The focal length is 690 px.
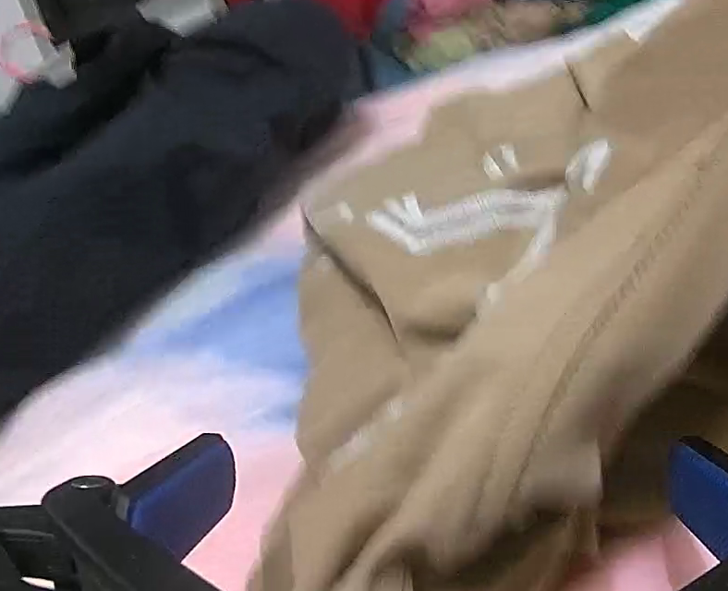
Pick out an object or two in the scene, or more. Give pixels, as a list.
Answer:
- tan sweatshirt [639, 225]

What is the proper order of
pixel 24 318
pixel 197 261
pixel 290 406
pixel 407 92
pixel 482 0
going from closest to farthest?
1. pixel 290 406
2. pixel 24 318
3. pixel 197 261
4. pixel 407 92
5. pixel 482 0

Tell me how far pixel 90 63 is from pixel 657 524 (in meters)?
0.480

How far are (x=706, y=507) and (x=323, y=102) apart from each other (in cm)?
50.6

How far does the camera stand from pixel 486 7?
1406mm

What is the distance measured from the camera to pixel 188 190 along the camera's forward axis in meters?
0.480

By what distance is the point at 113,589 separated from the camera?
0.077 meters

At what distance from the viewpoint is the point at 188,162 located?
18.78 inches

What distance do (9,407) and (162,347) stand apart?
123 millimetres

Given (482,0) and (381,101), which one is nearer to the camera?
(381,101)

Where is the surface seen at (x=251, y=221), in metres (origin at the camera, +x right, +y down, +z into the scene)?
(-0.093, -0.061, 0.568)

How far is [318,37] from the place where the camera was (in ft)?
1.819

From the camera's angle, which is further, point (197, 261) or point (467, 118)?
point (197, 261)

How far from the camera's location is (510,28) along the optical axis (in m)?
1.301

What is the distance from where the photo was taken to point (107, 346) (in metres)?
0.465

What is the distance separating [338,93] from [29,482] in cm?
39.6

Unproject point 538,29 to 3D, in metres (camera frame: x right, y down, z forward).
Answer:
(0.338, -0.531, 1.279)

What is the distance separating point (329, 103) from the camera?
1.885ft
